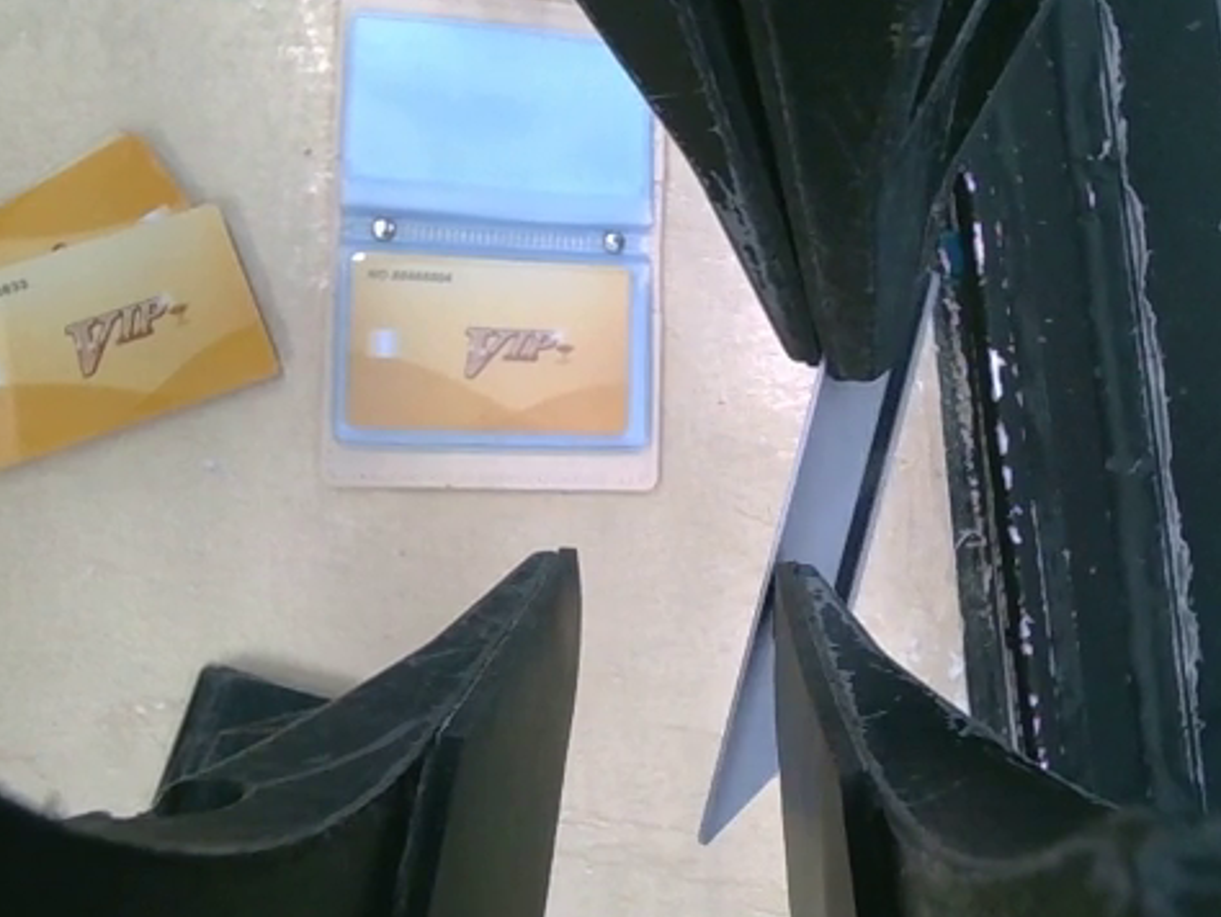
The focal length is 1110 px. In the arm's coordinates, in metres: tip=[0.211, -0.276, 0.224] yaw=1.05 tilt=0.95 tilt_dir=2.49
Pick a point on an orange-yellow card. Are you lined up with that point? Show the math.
Orange-yellow card: at (99, 336)
Going straight down, the gripper lands at: (573, 542)
Offset right in the image ≈ -0.138 m
Offset up in the image ≈ 0.058 m
Image right, in the arm's axes = (cos(yaw), sin(yaw)) = (cos(1.05), sin(1.05)) = (0.498, 0.867)
Image up, in the arm's axes = (-sin(yaw), cos(yaw)) = (-0.867, 0.498)
Move = offset right × image right + offset up × image up = -0.138 × (0.498, 0.867) + 0.058 × (-0.867, 0.498) = (-0.119, -0.091) m
Goal = tip + move = (0.211, -0.276) + (-0.119, -0.091) = (0.092, -0.367) m
Distance to move = √((-0.119)² + (-0.091)²) = 0.150 m
Lined up (within 0.02 m)? 0.150 ≥ 0.02, so no
